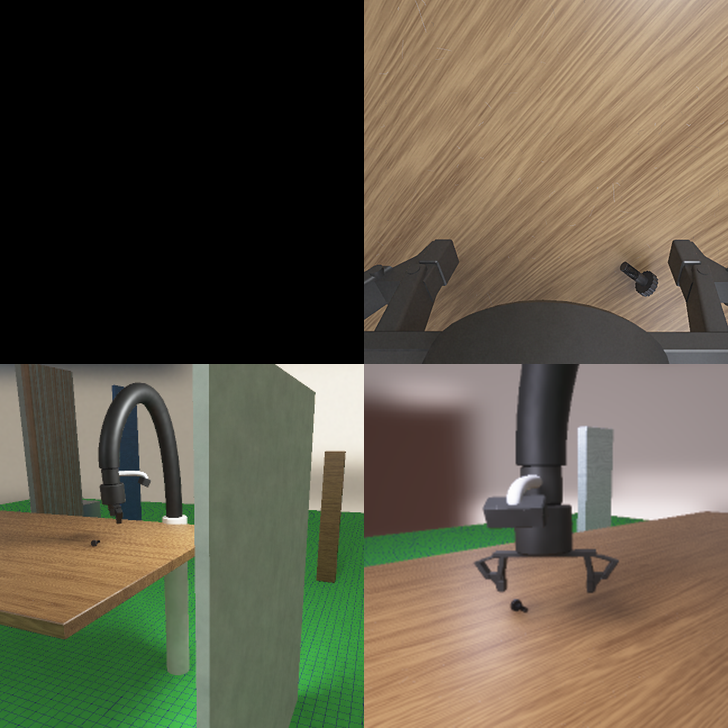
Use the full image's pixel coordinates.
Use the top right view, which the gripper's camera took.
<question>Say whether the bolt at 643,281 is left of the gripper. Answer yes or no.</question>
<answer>No.</answer>
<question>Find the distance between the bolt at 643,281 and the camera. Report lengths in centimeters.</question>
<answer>19.7 centimeters.</answer>
